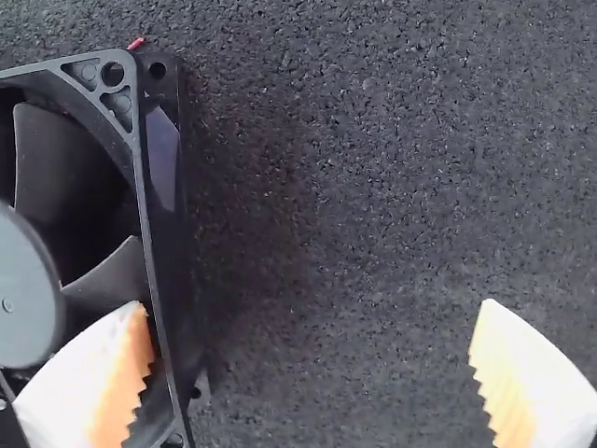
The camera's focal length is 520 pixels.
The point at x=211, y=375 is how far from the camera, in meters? Around 0.131m
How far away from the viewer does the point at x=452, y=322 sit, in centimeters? Around 12.4cm
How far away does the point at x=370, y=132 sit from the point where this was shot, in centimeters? Around 11.1cm
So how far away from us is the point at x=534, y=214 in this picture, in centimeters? Around 11.4cm
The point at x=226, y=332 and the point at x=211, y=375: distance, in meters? Around 0.015m
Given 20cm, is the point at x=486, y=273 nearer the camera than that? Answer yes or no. Yes
